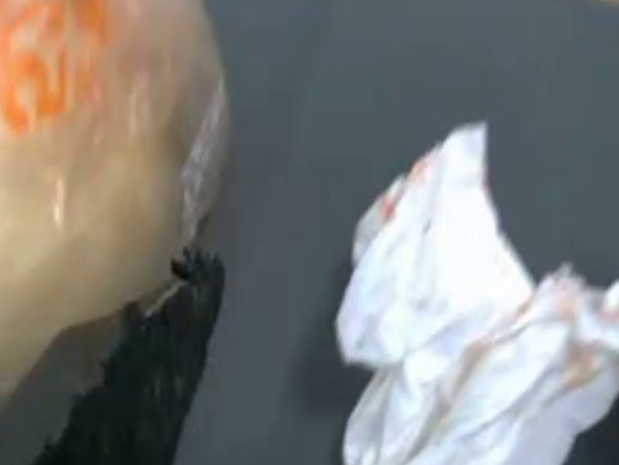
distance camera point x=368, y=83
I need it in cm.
Roughly 19.9 centimeters.
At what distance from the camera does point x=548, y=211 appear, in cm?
It's roughly 16.9 centimeters from the lens.
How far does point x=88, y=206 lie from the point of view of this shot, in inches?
Approximately 5.5 inches.
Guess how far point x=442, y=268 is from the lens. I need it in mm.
The depth is 129 millimeters.
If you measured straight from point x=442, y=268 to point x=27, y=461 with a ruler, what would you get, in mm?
Roughly 78 millimeters in a straight line.
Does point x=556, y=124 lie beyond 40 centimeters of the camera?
no
